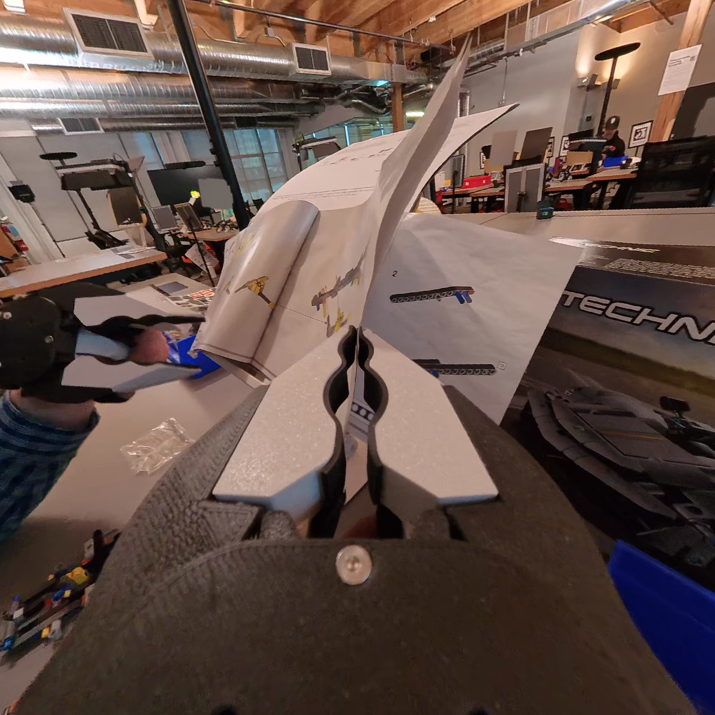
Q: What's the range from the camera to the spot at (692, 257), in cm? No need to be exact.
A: 21
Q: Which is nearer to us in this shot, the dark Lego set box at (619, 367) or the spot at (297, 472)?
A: spot at (297, 472)
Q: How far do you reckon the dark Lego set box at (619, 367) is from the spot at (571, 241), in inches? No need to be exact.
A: 5
